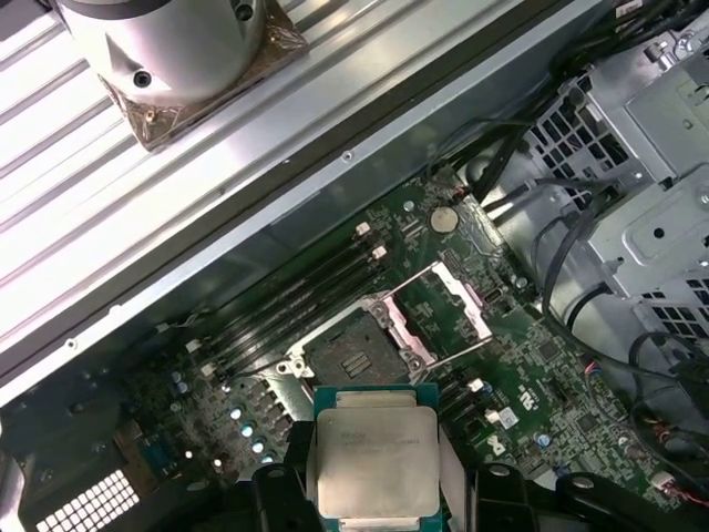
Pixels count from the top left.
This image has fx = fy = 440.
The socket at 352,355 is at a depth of 0.321 metres.
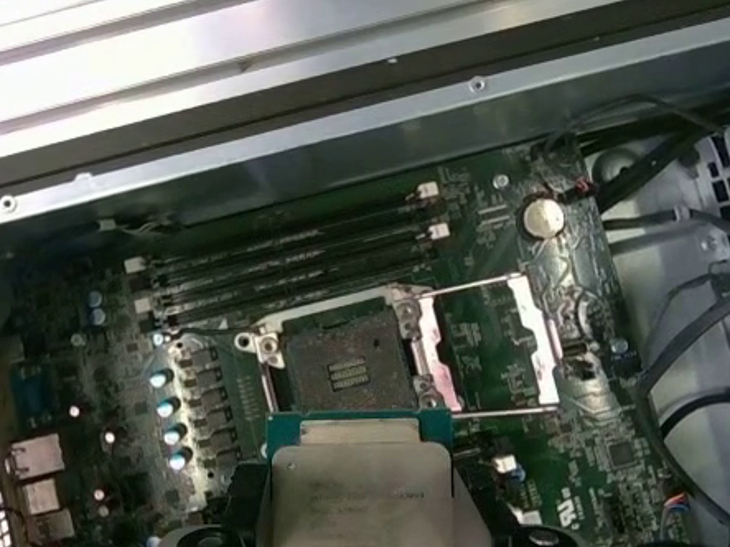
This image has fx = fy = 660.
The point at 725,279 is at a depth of 0.350 metres.
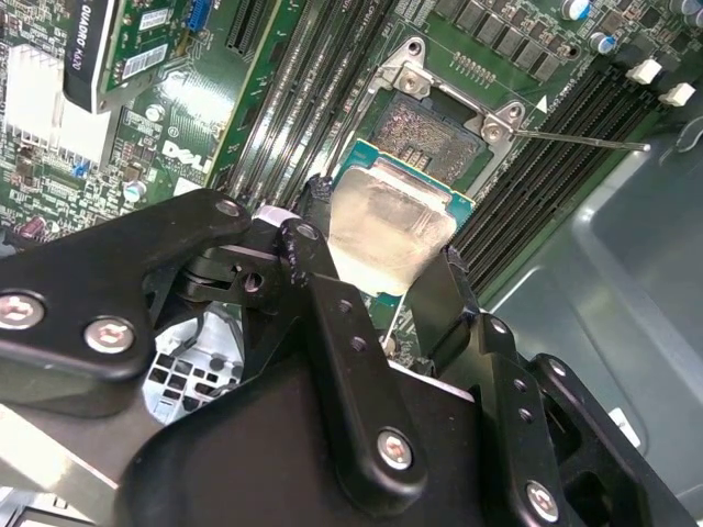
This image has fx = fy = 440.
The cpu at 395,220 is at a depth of 0.140 metres.
